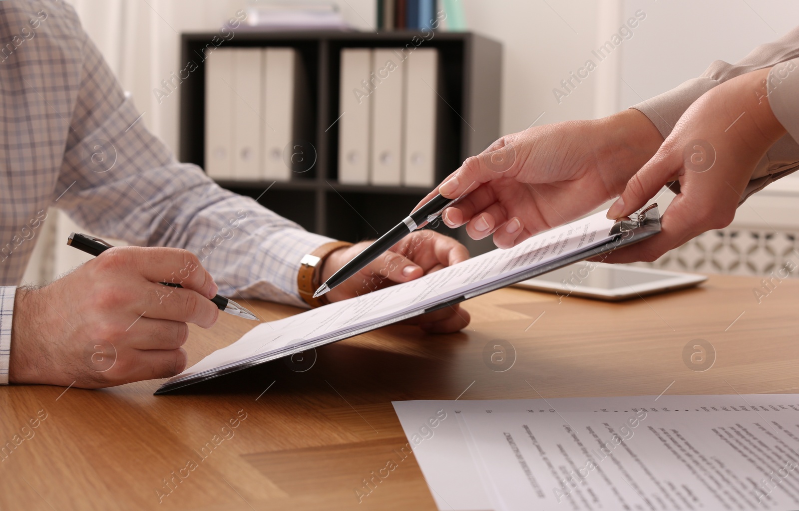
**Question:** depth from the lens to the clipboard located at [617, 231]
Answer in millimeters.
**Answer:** Somewhere near 525 mm.

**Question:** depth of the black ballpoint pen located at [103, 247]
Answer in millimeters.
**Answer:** Somewhere near 609 mm.

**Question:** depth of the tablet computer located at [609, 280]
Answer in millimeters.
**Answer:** Somewhere near 864 mm.

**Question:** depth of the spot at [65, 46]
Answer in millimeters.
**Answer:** Somewhere near 891 mm.

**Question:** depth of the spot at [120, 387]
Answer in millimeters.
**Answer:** Somewhere near 568 mm.

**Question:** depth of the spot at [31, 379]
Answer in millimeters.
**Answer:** Somewhere near 565 mm.

